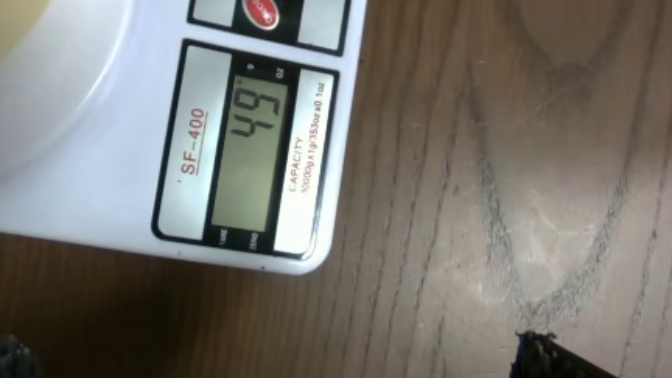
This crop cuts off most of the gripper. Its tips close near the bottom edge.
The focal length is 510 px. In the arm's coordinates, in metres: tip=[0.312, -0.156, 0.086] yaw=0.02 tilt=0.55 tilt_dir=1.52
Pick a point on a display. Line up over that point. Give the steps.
Display: at (252, 145)
Where the gripper would land: (264, 303)
Gap right in the image ≈ -0.005 m
Gap up in the image ≈ 0.056 m
Image right, in the arm's axes = (cos(yaw), sin(yaw)) = (cos(0.02), sin(0.02)) = (1.000, 0.020)
Image up, in the arm's axes = (-sin(yaw), cos(yaw)) = (-0.020, 1.000)
Move = gap right · image right + gap up · image up = -0.005 · (1.000, 0.020) + 0.056 · (-0.020, 1.000) = (-0.006, 0.056) m
Target = tip + move = (0.312, -0.156) + (-0.006, 0.056) = (0.306, -0.100) m
Length of the move = √((-0.006)² + 0.056²) = 0.056 m
Lined up already (within 0.02 m)? 0.056 ≥ 0.02, so no
